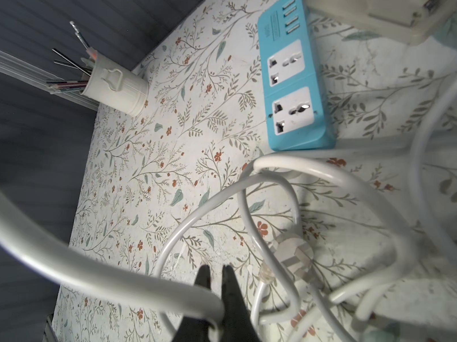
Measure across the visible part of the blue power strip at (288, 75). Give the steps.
Actual span: about 5.2 cm
Edge pixels: (262, 78), (317, 72)
Span in the image = sqrt((317 - 262)^2 + (78 - 72)^2) = 55 px
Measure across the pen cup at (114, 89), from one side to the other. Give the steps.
Actual span: about 8.4 cm
Edge pixels: (108, 105), (124, 68)
Span in the image = sqrt((124 - 108)^2 + (105 - 68)^2) = 40 px
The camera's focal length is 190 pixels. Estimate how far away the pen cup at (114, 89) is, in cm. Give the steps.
Distance from the camera = focal length * actual span / span in the image = 190 * 8.4 / 40 = 39.9 cm
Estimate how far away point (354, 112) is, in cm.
16.3
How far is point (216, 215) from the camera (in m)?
0.24
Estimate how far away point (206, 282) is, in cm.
8.0
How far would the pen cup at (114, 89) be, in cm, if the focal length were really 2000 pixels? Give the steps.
Distance from the camera = focal length * actual span / span in the image = 2000 * 8.4 / 40 = 420.0 cm
